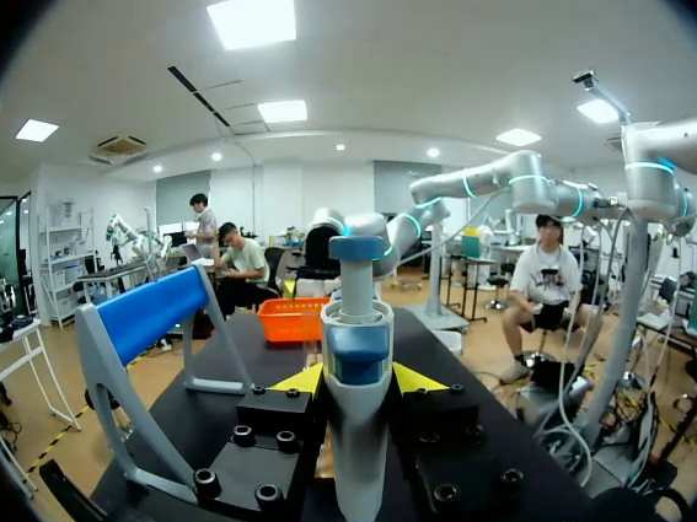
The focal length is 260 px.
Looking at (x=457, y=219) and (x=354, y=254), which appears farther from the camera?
(x=457, y=219)

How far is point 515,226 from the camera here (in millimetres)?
4707

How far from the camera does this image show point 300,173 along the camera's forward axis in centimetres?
521.4

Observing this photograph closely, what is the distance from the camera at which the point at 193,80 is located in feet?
5.80

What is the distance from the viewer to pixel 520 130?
120.90 inches

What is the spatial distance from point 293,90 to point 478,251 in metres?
2.78

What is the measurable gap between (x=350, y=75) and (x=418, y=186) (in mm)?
2083

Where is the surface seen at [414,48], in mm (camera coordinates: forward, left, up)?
(1652, -554, 1854)

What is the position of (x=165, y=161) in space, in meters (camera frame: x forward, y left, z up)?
(3.793, 3.476, 1.907)

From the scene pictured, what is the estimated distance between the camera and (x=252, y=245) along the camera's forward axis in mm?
2482

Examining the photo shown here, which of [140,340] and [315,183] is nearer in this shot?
[140,340]

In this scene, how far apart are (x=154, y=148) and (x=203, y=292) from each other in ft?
15.09

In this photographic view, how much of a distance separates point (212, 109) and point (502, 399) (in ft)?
13.36

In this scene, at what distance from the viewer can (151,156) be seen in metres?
3.34

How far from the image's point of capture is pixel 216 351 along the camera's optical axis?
0.63 m

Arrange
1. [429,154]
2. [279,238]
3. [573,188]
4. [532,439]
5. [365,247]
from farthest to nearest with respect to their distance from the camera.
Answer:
[429,154]
[279,238]
[573,188]
[532,439]
[365,247]

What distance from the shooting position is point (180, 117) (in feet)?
8.10
